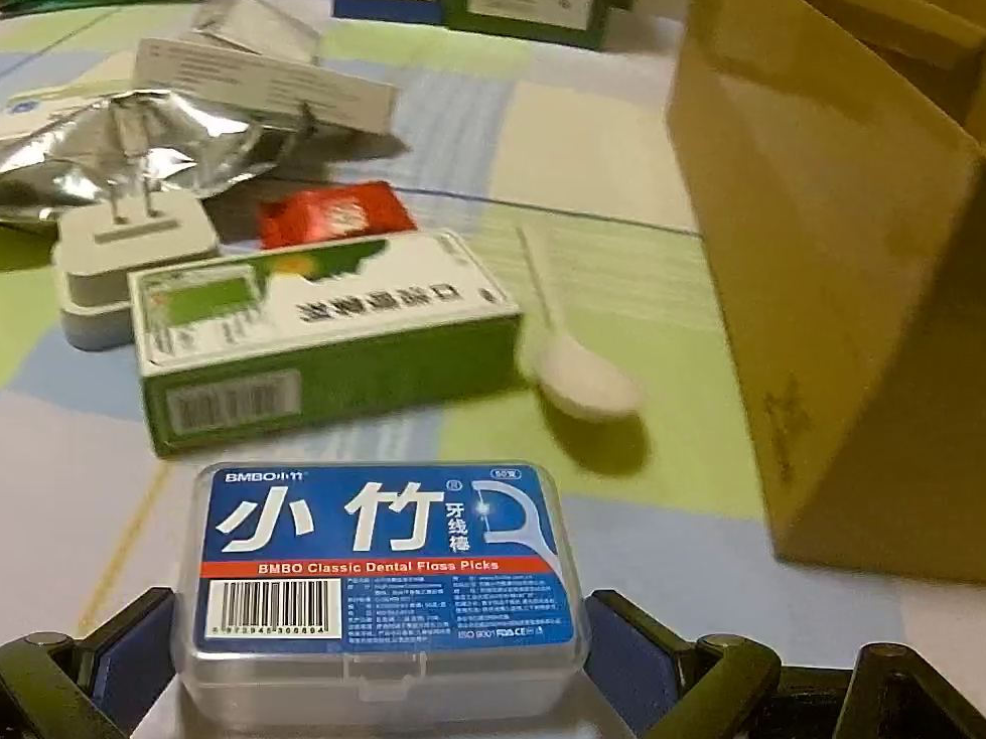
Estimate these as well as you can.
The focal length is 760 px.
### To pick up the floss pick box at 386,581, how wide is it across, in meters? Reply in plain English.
The width of the floss pick box at 386,581 is 0.073 meters.

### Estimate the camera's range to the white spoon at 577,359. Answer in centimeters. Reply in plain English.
In this image, the depth of the white spoon at 577,359 is roughly 23.2 centimeters.

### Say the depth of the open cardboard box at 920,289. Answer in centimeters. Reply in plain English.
The open cardboard box at 920,289 has a depth from the camera of 13.0 centimeters.

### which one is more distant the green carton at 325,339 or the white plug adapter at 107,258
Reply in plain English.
In this photo, of the green carton at 325,339 and the white plug adapter at 107,258, the more distant one is the white plug adapter.

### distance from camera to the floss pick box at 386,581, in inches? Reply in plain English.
From the lens, the floss pick box at 386,581 is about 5.2 inches away.

